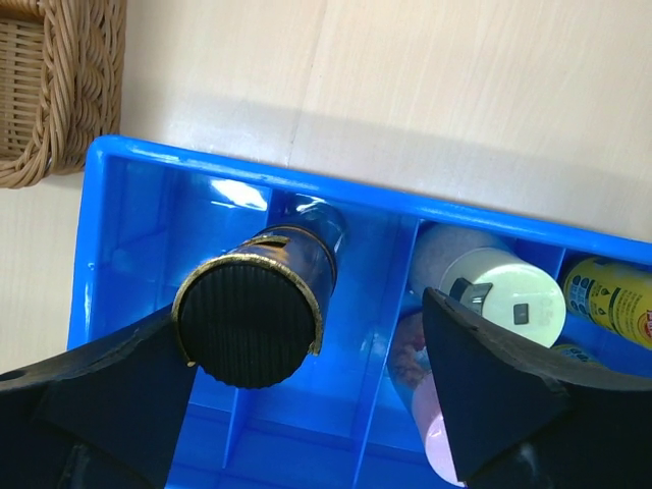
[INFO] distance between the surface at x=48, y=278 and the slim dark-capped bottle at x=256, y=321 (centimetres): 27
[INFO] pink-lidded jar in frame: yep
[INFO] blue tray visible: yep
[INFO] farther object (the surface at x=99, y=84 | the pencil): can't see any pencil
